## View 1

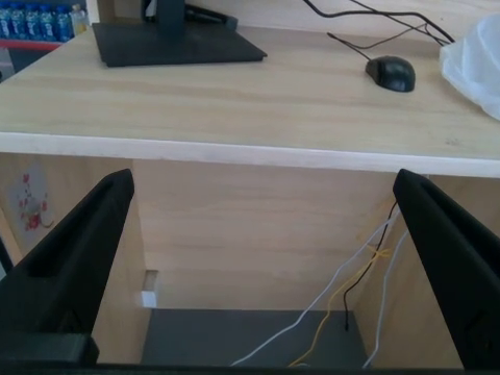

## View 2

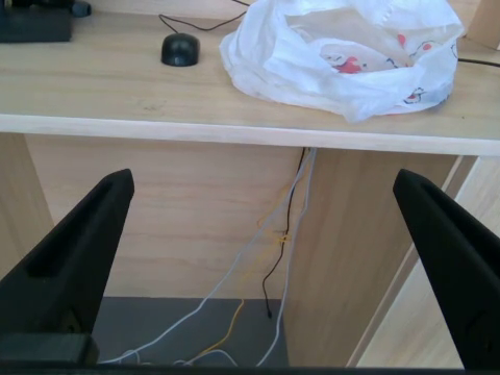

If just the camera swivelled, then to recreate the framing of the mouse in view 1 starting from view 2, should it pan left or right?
left

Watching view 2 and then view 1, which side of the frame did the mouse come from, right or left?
left

